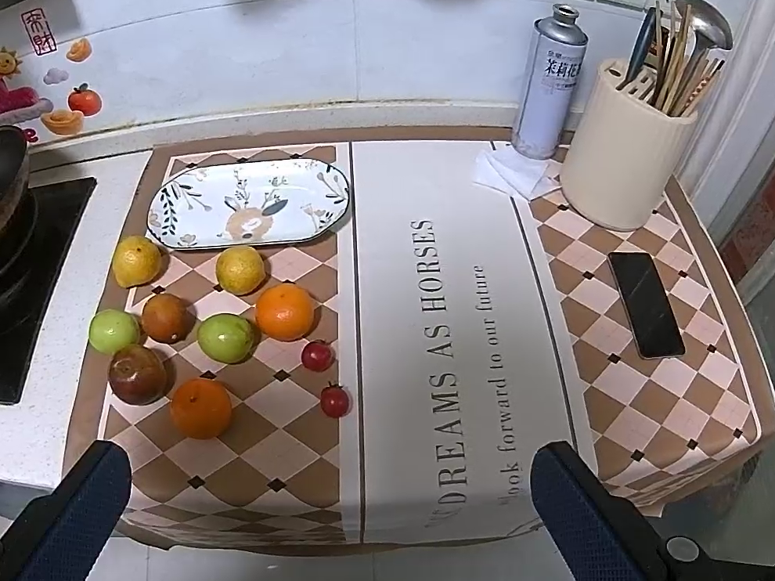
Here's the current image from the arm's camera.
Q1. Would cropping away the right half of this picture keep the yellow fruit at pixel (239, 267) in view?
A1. Yes.

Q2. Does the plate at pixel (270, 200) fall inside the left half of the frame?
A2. Yes.

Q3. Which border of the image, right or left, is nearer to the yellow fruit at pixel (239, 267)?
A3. Left.

